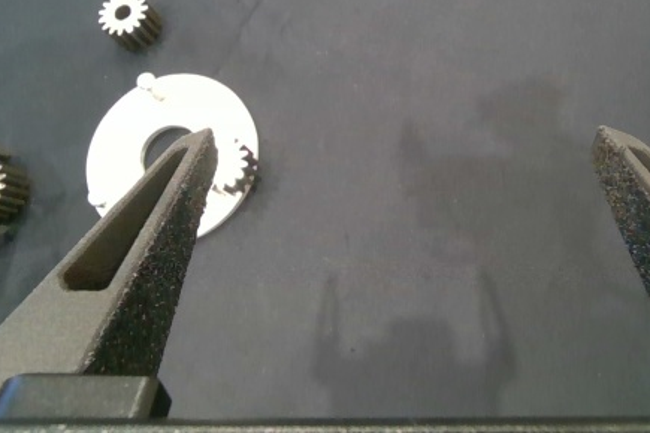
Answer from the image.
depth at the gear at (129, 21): 15.9 inches.
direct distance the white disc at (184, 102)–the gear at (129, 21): 3.4 inches.
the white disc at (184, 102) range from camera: 15.5 inches.
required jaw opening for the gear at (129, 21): 1.9 inches.
